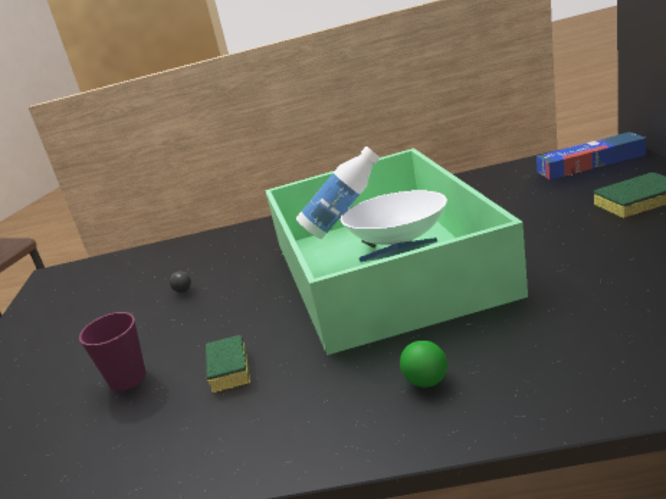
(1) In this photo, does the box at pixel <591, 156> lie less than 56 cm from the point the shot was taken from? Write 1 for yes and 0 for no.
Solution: 0
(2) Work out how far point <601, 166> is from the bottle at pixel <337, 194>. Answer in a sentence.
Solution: The distance is about 57.9 cm.
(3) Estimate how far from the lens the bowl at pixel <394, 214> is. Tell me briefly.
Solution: Close to 106.8 cm.
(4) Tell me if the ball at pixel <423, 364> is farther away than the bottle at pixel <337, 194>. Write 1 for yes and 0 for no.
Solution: 0
